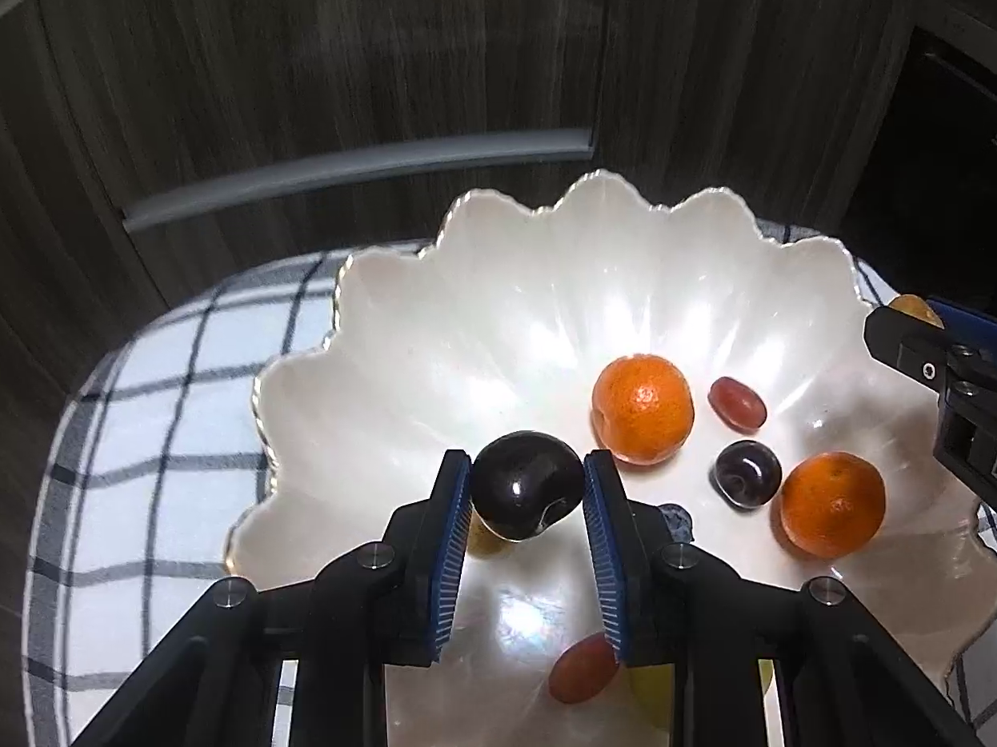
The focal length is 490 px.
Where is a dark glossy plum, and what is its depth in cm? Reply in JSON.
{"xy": [526, 493], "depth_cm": 11.0}
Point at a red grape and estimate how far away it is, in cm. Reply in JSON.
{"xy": [734, 401], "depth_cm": 20.6}
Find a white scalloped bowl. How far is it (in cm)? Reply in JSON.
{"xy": [453, 308], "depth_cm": 21.5}
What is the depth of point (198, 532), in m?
0.17
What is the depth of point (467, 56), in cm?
41.8
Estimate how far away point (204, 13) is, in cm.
31.0
